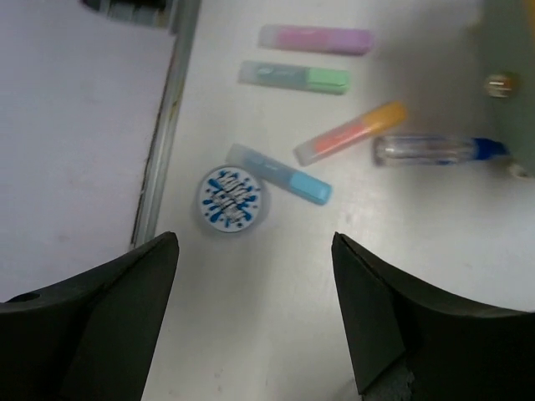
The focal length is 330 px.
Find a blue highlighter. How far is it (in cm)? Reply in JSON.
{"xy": [292, 180], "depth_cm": 34.4}
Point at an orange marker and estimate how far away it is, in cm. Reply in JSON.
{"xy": [390, 114], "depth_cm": 33.7}
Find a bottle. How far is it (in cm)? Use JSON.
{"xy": [394, 150], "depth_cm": 32.6}
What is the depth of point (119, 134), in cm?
37.0
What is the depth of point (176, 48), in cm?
37.1
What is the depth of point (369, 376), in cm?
9.8
